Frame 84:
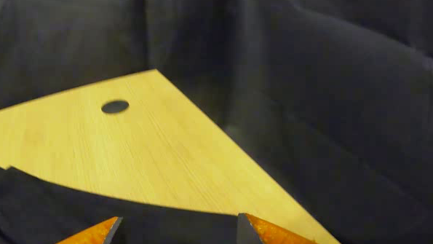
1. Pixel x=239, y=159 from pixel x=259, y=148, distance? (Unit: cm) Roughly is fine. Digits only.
58
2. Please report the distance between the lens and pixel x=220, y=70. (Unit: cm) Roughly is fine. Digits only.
82
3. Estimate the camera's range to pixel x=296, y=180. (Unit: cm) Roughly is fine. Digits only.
79
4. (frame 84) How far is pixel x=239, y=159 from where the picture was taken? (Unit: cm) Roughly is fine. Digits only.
33
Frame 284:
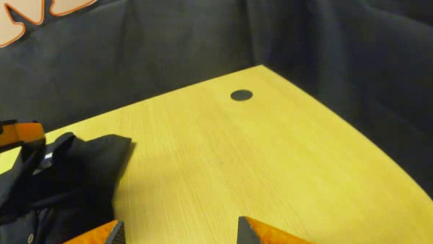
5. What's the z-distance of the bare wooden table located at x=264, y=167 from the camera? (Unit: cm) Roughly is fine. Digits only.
35
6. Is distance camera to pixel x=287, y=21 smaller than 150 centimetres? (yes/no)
Yes
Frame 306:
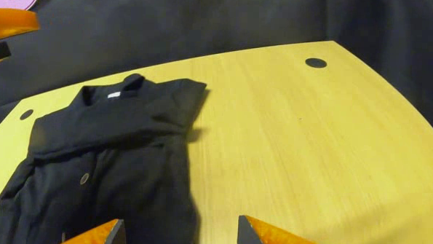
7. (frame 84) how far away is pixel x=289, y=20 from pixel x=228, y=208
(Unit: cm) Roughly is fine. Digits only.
59
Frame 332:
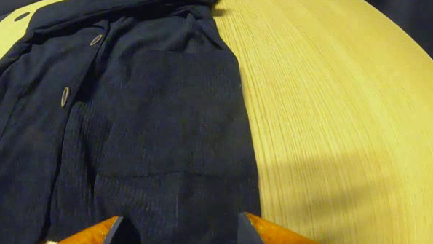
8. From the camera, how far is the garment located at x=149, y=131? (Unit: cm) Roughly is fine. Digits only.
19
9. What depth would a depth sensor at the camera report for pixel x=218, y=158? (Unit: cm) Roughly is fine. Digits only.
18
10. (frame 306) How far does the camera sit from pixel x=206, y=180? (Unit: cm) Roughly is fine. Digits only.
30
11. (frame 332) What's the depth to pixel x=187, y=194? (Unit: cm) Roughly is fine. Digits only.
15
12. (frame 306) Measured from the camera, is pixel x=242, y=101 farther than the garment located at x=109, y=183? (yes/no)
Yes
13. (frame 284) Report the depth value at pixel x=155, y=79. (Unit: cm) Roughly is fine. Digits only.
69
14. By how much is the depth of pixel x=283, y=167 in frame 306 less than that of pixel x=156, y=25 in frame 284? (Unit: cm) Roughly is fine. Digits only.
32
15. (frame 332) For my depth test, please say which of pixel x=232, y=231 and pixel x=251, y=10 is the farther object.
pixel x=251, y=10
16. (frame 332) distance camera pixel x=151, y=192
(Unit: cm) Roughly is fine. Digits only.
15
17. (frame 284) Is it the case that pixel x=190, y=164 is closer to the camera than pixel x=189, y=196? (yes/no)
No
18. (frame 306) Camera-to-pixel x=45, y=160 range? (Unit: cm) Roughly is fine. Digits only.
33
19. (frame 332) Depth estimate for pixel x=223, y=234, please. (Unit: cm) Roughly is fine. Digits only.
14
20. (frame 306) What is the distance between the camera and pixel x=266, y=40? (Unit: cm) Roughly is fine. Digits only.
70
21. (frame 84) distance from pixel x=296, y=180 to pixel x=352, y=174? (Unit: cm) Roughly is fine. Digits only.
23
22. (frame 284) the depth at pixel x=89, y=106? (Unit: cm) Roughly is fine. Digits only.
66
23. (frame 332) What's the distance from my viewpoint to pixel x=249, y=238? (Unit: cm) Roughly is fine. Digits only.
12
